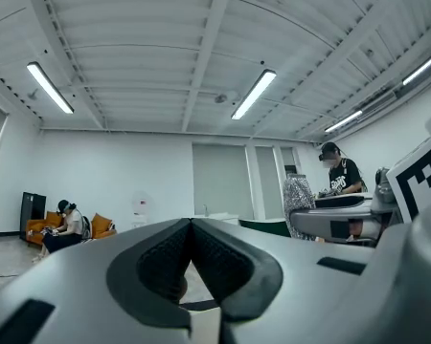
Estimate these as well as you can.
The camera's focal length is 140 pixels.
> Find the depth of the person at [66, 223]. In metres, please. Answer in JSON.
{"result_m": 1.57}
> which is deeper the spot at [224, 128] or the spot at [286, 165]
Answer in JSON.
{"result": "spot at [286, 165]"}
> Which lies at a shorter distance from the camera: the spot at [179, 112] or the spot at [73, 88]? Answer in JSON.
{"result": "spot at [73, 88]"}
> I'd like the distance from the camera to the spot at [265, 77]. In metres, please. Answer in JSON.
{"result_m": 1.59}
> Can you tell how far the spot at [267, 67] is from the camera, in metres? Answer in JSON.
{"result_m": 1.74}
> how far away is the spot at [303, 30] from the camera in this shot
In metres, please. Answer in JSON.
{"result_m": 1.14}
